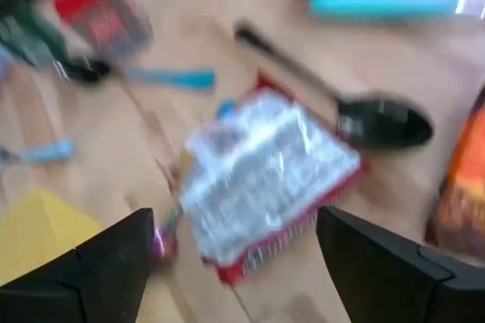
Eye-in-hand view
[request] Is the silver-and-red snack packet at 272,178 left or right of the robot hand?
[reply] For the silver-and-red snack packet at 272,178, it's right.
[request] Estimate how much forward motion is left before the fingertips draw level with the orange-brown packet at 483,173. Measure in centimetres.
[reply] That'd be 7.5 cm.
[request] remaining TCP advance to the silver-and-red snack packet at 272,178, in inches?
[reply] Something like 2.6 in.
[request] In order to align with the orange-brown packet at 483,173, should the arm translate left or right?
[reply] My answer: right.
